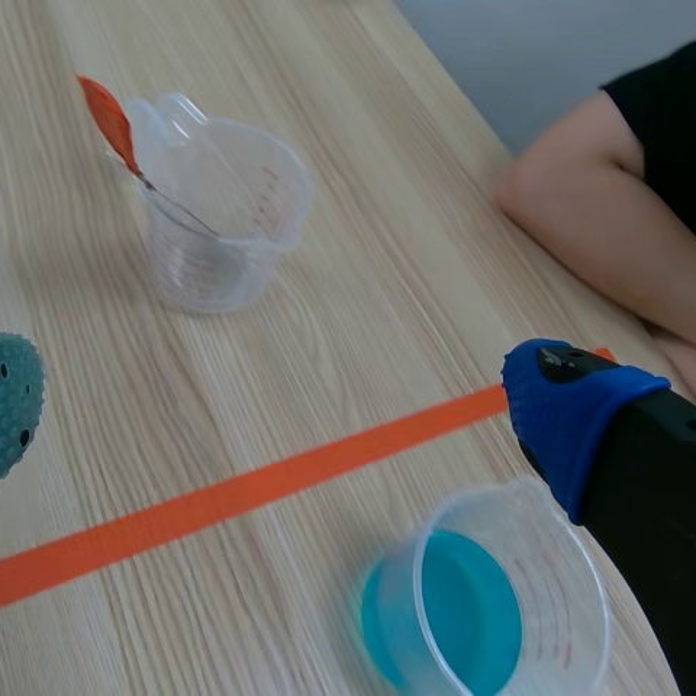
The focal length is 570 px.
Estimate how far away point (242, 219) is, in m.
0.38
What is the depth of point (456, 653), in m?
0.28
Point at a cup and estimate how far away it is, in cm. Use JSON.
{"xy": [486, 605], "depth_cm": 29.3}
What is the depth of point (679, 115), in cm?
43.7
